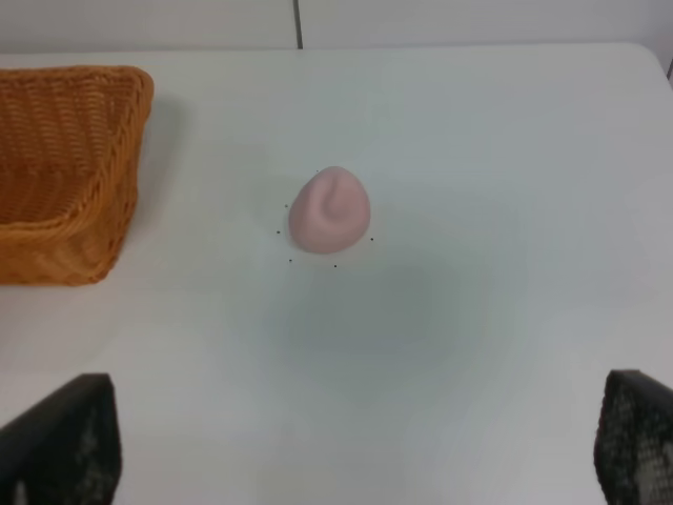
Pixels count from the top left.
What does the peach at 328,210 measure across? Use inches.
2.8

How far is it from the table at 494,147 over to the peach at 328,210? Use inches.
7.4

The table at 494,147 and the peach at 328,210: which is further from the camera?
table

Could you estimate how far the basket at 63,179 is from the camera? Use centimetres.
56.3

